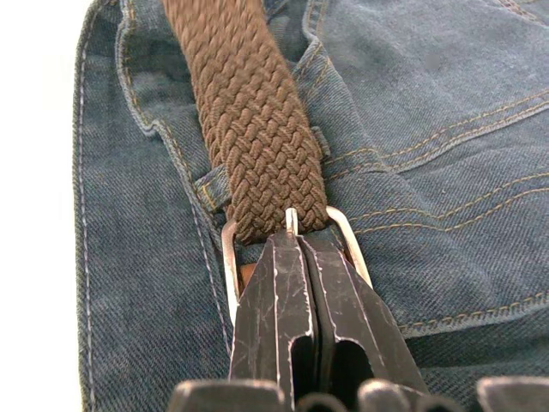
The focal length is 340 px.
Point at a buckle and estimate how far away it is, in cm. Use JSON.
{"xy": [230, 258], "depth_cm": 10.1}
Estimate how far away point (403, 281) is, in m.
0.097
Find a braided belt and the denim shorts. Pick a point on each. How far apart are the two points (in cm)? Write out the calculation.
Braided belt: at (250, 129), depth ~ 10.8 cm
Denim shorts: at (446, 197), depth ~ 12.3 cm
Difference in the image plane ~ 7.4 cm
Depth difference = 12.3 - 10.8 = 1.5 cm
Total distance = sqrt(difference in the image plane**2 + depth difference**2) = sqrt(7.4**2 + 1.5**2) = 7.6 cm
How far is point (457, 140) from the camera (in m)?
0.141
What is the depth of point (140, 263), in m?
0.108
